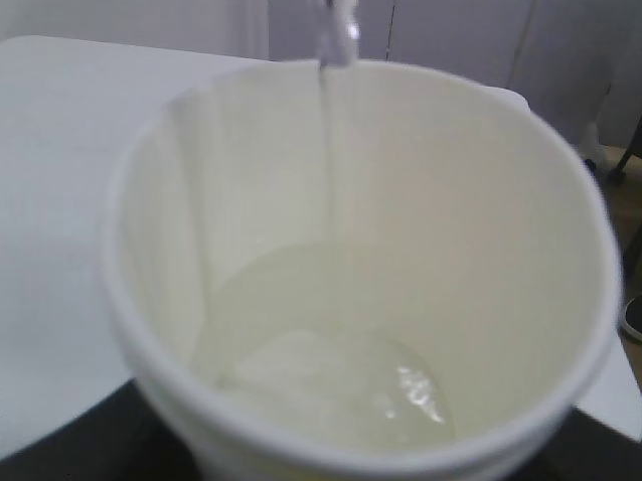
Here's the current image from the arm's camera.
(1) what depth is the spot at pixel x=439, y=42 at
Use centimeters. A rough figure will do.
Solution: 135
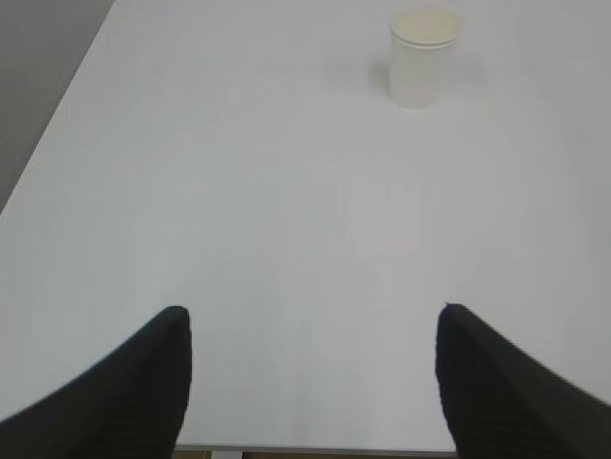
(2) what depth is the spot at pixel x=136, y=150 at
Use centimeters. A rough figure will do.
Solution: 50
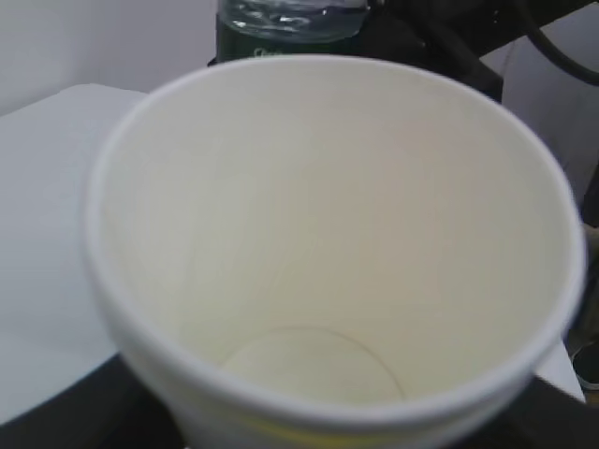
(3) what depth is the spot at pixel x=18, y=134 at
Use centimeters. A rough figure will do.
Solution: 50
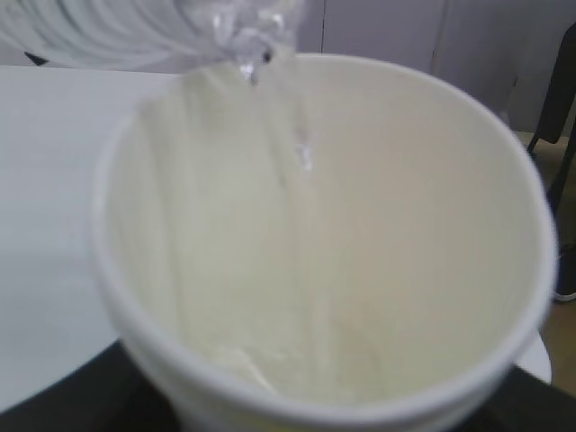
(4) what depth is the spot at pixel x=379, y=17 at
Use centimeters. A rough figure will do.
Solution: 133
